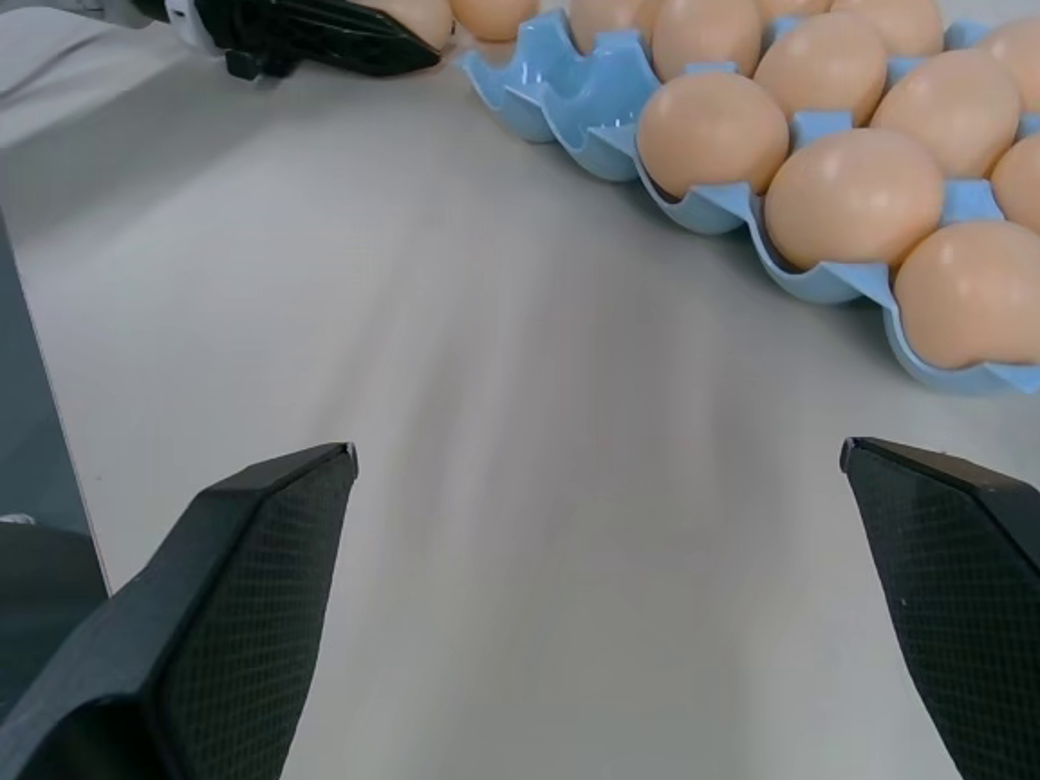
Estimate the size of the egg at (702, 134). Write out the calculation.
Actual span ~ 4.6 cm
Endpoints: (637, 137), (787, 131)
Span in pixels = sqrt((787 - 637)**2 + (137 - 131)**2) = 150 px
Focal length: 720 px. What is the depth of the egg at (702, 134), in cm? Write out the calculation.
Depth = focal length * actual span / span in pixels = 720 * 4.6 / 150 = 22.1 cm
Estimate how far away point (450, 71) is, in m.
0.337
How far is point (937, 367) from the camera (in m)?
0.181
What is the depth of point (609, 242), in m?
0.249
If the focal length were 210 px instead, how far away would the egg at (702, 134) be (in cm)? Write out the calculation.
Depth = focal length * actual span / span in pixels = 210 * 4.6 / 150 = 6.4 cm
